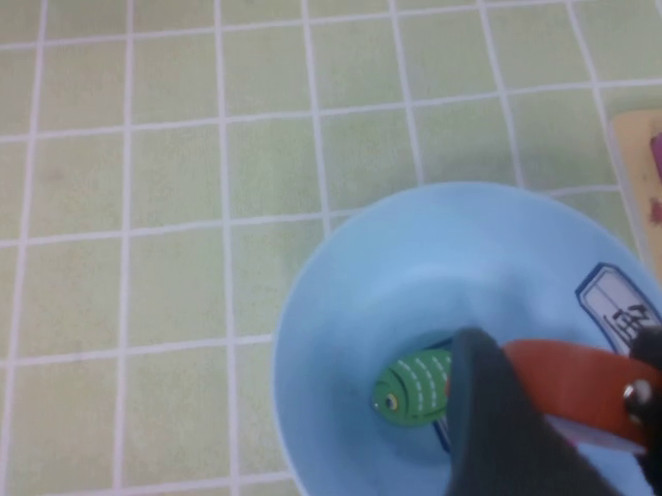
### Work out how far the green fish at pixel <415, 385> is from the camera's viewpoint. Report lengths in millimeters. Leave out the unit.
212

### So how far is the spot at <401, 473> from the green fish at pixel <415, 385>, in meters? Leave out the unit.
0.03

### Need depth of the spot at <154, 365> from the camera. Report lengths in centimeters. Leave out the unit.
23

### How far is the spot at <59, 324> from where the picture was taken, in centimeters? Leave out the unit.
23

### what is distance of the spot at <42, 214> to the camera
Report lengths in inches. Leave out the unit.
10

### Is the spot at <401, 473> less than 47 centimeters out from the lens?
yes

